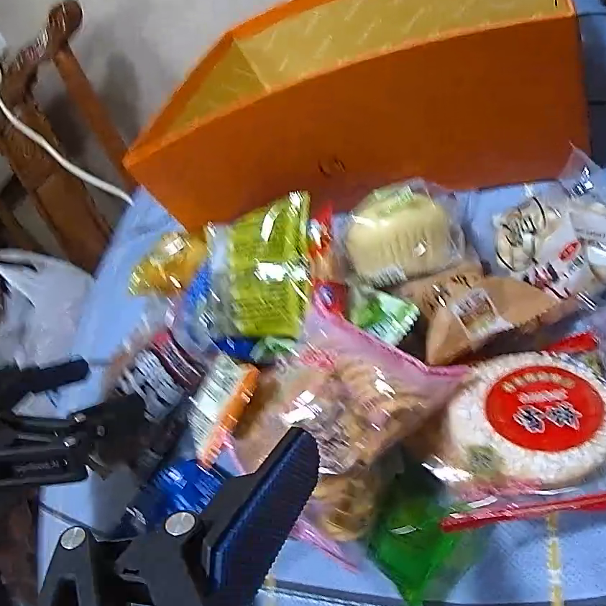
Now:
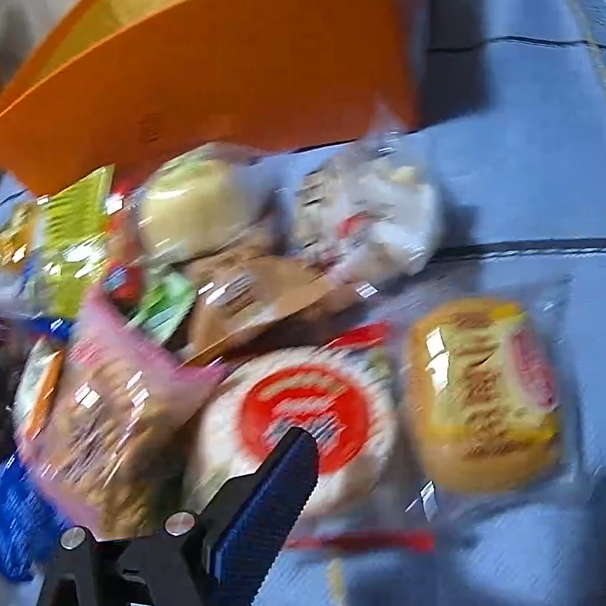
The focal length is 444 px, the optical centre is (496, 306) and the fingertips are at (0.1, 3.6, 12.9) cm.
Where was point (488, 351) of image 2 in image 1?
out of view
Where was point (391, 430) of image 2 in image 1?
out of view
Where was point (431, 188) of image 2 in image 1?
out of view
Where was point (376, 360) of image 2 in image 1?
[589, 362]
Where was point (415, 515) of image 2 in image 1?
out of view
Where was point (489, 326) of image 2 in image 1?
out of view
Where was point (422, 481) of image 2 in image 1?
out of view
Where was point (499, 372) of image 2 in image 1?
out of view
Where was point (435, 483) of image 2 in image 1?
out of view
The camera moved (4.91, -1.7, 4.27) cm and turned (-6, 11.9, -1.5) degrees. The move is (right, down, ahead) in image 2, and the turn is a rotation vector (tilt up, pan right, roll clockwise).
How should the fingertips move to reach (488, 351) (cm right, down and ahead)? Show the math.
Same point in image 1: out of view, so can't triangulate
Depth ≈ 14.6 cm
Right of the camera = (x − centre x) × depth / focal length = (488 − 496) × 14.6 / 444 = -0.3 cm
Down from the camera = (y − centre y) × depth / focal length = (351 − 306) × 14.6 / 444 = 1.5 cm
Offset = (right, down, depth) − fingertips = (-0.3, 1.5, 14.6) − (0.1, 3.6, 12.9) = (-0.4, -2.1, 1.7) cm
Would the fingertips close on that exact spot? no
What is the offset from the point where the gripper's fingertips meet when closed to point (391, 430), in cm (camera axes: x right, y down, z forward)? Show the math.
Same point in image 1: out of view, so can't triangulate
Depth ≈ 14.5 cm
Right of the camera ≈ -3.6 cm
Down from the camera ≈ 4.3 cm
Offset = (right, down, depth) − fingertips = (-3.6, 4.3, 14.5) − (0.1, 3.6, 12.9) = (-3.7, 0.7, 1.6) cm
Would the fingertips close on that exact spot? maybe
